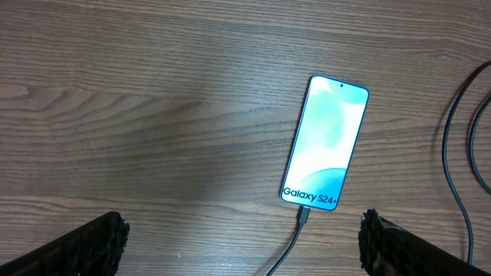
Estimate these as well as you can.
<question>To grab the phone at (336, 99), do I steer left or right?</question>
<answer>right</answer>
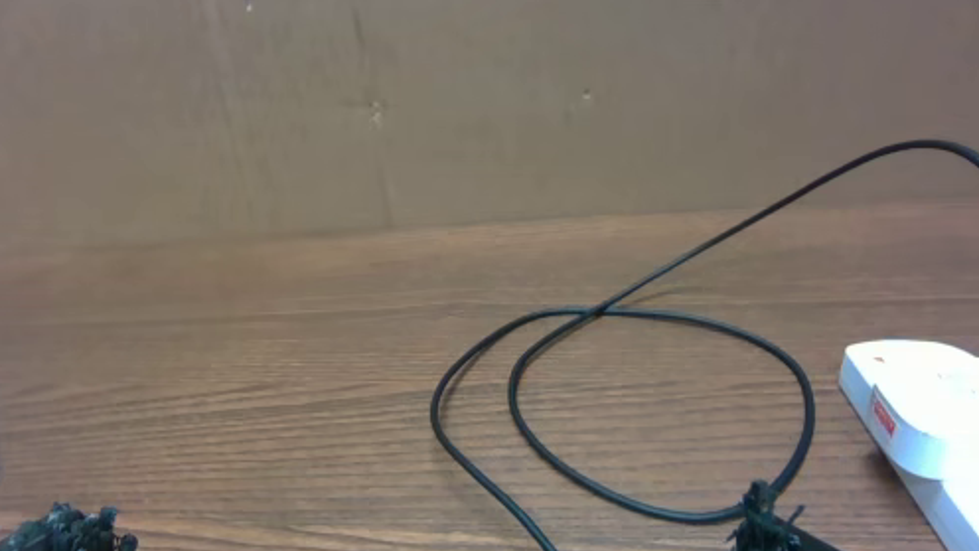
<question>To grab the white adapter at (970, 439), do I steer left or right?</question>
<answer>right</answer>
